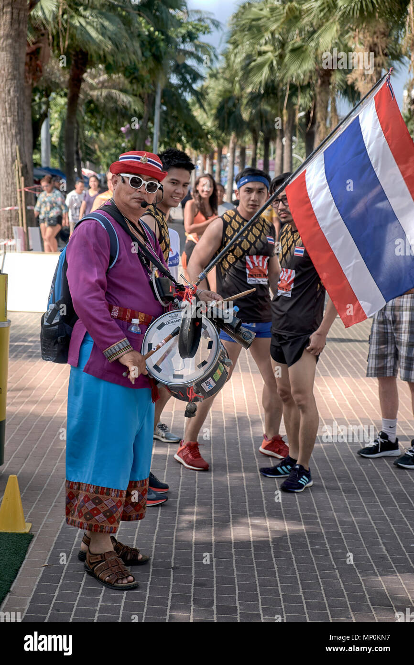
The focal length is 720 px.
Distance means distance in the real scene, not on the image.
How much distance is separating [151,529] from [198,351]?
1373mm

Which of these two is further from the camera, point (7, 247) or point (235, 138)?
point (235, 138)

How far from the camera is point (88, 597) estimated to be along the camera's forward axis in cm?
361

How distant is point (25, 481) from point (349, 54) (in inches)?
697

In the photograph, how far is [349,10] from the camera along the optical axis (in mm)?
13344

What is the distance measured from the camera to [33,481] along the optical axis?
16.9ft

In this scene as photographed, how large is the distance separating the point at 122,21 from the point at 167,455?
2087cm

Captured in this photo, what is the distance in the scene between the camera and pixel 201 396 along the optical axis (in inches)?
146

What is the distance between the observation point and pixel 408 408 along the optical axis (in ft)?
24.5

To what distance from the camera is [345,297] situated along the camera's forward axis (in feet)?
14.7

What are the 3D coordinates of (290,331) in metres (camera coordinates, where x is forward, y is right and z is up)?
(5.10, 0.59, 0.01)

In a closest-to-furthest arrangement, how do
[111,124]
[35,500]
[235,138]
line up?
1. [35,500]
2. [111,124]
3. [235,138]

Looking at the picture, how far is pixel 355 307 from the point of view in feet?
14.6

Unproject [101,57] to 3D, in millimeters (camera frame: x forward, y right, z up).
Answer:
(23125, -3398, 8814)

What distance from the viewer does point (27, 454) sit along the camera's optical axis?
18.5 feet

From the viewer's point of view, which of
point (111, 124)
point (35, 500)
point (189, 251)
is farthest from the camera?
point (111, 124)

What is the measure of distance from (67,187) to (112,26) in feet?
19.1

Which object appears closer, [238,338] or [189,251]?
[238,338]

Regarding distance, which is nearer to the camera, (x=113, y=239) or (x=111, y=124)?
(x=113, y=239)

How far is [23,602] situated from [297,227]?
2.73 m

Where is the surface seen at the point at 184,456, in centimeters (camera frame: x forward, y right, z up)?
(560, -18, -96)

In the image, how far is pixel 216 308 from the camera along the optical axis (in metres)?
3.82

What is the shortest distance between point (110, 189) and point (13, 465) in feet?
11.6
